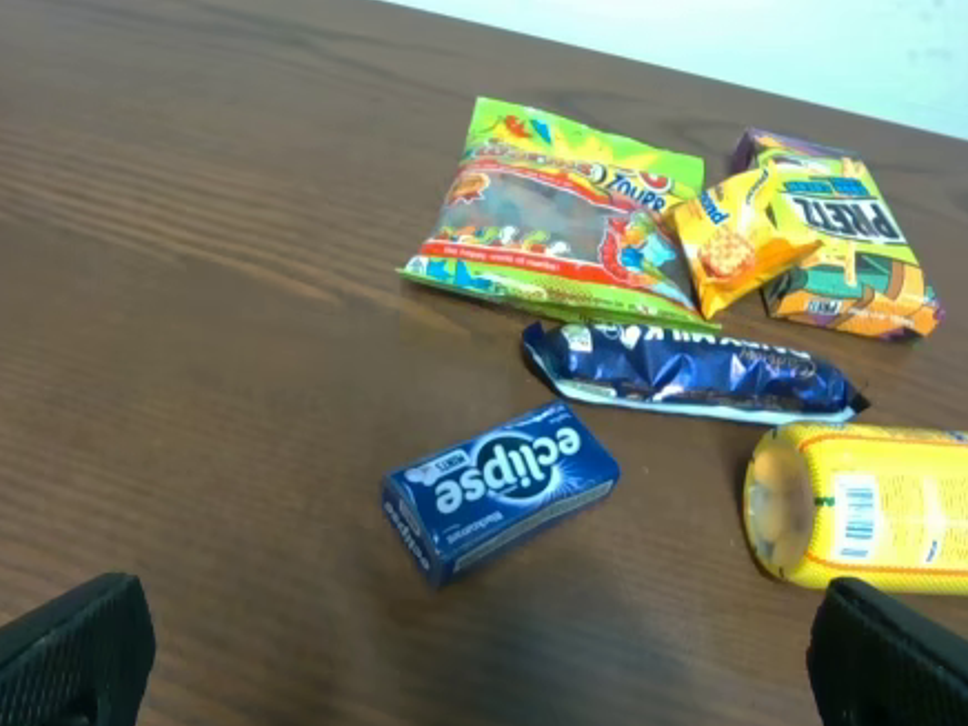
1. What move, in mm along the camera axes (x forward, y left, z up), would bring the gripper's fingertips exactly to the blue packet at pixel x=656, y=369?
(203, -75, 30)
